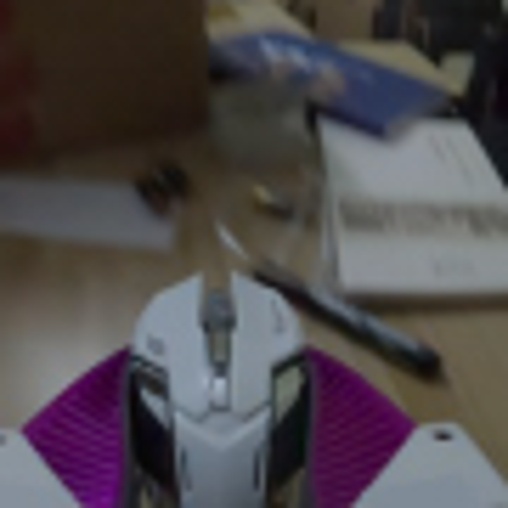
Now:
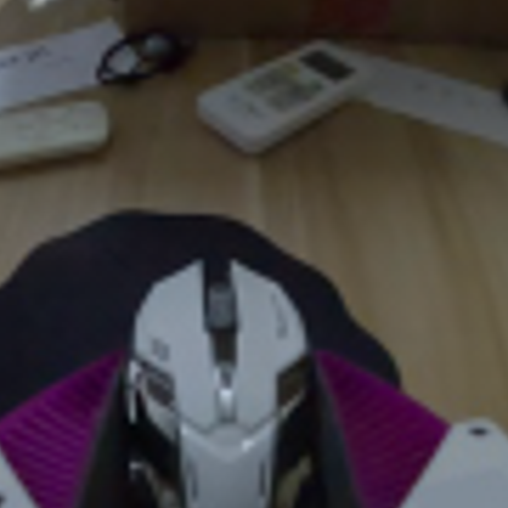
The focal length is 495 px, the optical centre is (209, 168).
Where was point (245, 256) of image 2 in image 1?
out of view
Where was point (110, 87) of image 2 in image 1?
out of view
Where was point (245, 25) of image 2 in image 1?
out of view
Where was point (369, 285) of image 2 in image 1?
out of view
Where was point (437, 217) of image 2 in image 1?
out of view
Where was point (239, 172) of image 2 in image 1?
out of view
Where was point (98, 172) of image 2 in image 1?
out of view
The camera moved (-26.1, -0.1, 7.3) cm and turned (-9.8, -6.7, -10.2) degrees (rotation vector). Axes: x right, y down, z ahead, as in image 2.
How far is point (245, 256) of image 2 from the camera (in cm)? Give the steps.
Same point in image 1: out of view, so can't triangulate
Depth by eye ≈ 24.7 cm
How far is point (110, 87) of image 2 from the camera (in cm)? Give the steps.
Same point in image 1: out of view, so can't triangulate
Depth by eye ≈ 35.7 cm
